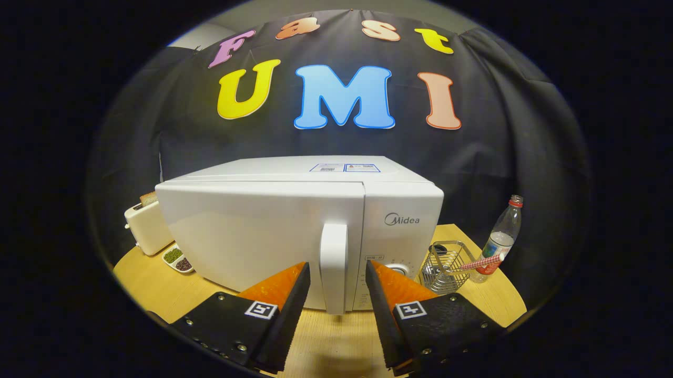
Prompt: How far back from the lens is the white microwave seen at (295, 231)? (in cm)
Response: Its depth is about 13.9 cm.

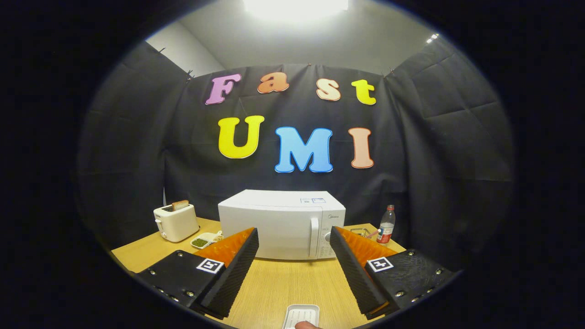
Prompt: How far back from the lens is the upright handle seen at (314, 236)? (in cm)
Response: Its depth is about 39.4 cm.

